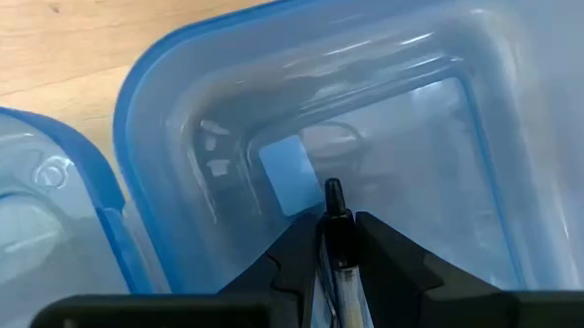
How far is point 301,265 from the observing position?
6.9 centimetres

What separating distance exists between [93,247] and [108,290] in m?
0.014

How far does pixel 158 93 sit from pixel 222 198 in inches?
1.50

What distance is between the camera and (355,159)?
113 millimetres

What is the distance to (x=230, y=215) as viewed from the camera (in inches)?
4.01

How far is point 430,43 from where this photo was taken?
4.62 inches

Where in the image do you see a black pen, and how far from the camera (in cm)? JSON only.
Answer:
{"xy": [335, 222], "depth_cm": 9.6}

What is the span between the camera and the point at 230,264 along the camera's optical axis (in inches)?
4.00

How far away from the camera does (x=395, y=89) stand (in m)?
0.114

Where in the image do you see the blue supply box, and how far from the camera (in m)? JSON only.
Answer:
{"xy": [180, 163], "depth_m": 0.099}

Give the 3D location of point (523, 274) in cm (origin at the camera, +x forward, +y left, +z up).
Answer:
(12.8, -9.5, -4.6)

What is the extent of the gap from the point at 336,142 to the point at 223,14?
0.056 metres

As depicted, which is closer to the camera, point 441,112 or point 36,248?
point 36,248

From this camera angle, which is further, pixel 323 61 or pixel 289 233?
pixel 323 61

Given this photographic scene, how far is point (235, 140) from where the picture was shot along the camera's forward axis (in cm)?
10.4

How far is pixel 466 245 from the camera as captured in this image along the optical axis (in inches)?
4.83

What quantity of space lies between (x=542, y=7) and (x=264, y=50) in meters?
0.116

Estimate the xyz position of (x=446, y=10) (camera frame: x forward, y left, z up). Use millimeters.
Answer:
(119, -59, 58)
